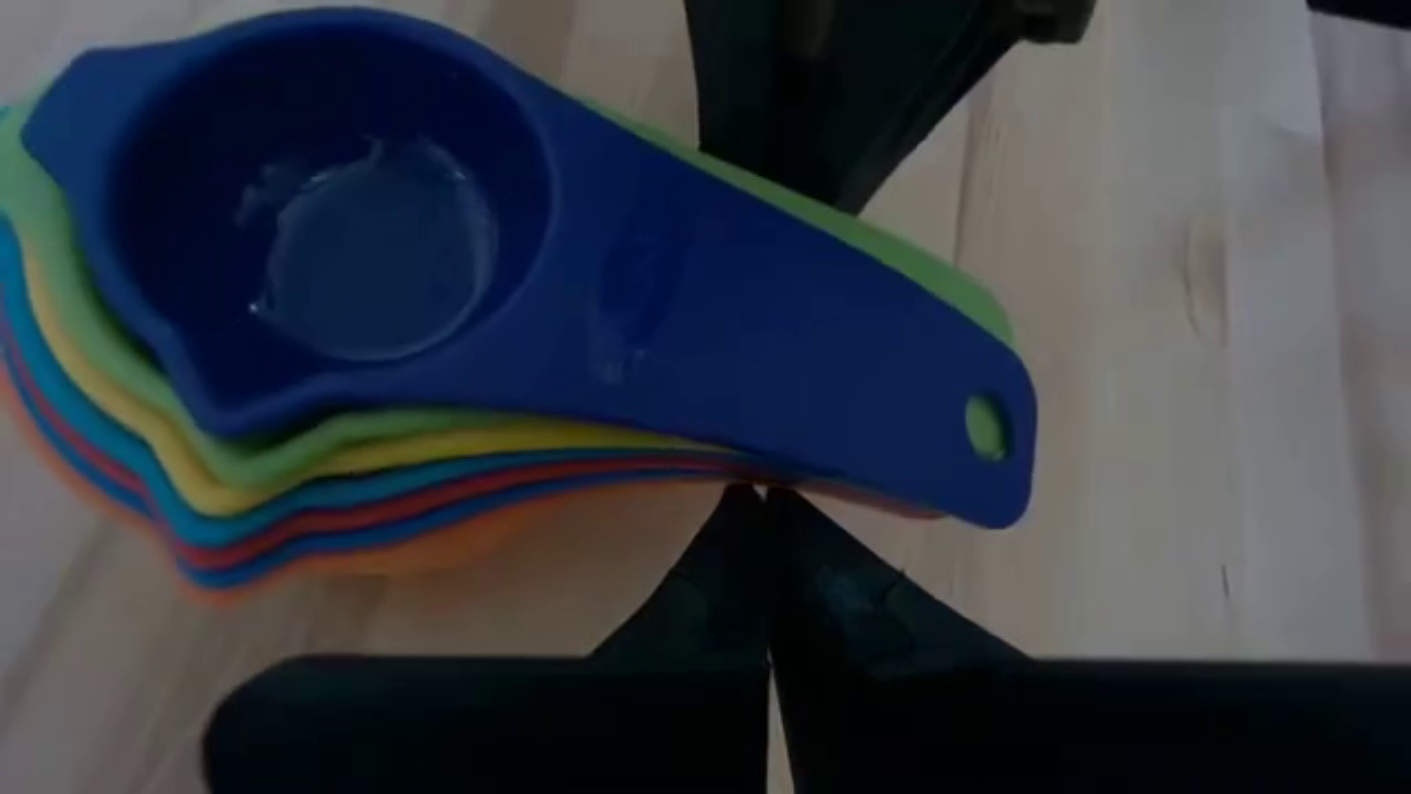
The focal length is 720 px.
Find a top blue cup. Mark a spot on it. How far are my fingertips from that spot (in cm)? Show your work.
Where the fingertips would meet: at (776, 529), depth ~ 11.0 cm
Top blue cup: at (384, 232), depth ~ 9.3 cm
Forward = object depth - fingertip depth = 9.3 - 11.0 = -1.7 cm
Right of the fingertips ~ -5.3 cm
Down from the fingertips ~ -4.2 cm
Total distance = sqrt(forward**2 + right**2 + down**2) = sqrt((-1.7)**2 + (-5.3)**2 + (-4.2)**2) = 7.0 cm
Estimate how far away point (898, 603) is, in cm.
6.9
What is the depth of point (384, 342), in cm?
8.6
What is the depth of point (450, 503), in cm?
9.2
